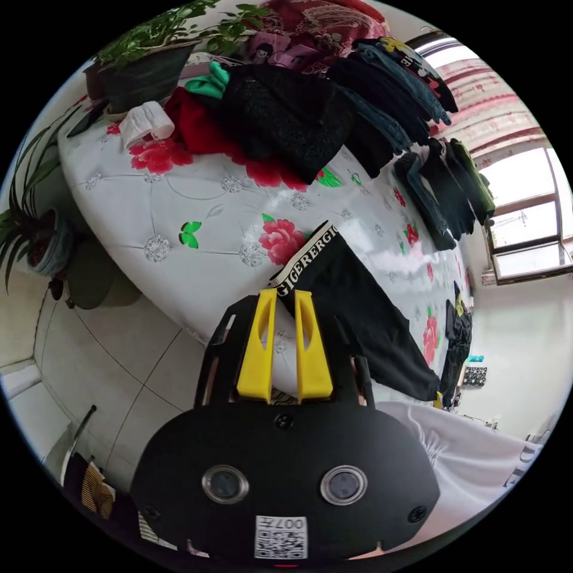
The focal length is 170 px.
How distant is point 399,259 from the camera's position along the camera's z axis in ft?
1.455

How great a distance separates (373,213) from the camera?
0.410m

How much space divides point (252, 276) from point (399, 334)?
40.0 cm

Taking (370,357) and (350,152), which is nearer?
(370,357)

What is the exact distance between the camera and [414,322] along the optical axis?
0.456m

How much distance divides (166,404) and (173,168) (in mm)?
1304

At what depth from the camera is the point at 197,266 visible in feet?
0.659

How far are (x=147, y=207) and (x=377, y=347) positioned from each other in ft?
1.635

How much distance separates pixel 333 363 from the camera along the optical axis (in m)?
0.071

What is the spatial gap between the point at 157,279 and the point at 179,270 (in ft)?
0.111

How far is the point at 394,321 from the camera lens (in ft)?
1.218

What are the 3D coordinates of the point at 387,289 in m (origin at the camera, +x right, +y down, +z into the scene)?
(0.258, -0.004, 0.390)

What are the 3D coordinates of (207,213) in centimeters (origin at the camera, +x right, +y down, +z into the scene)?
(-11.7, -11.2, 21.5)

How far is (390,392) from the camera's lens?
36.2 centimetres

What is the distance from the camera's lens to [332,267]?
0.921 ft

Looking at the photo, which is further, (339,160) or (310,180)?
(339,160)

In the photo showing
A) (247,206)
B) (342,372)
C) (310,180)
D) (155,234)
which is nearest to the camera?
(342,372)

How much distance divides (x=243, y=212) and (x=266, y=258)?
83mm

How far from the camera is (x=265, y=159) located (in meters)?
0.271

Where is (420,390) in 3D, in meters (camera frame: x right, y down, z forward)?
(0.466, 0.348, 0.411)

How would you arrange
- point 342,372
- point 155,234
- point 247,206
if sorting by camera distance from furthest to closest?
1. point 247,206
2. point 155,234
3. point 342,372

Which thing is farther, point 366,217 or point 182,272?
point 366,217

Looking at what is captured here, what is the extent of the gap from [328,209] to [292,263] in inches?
7.17
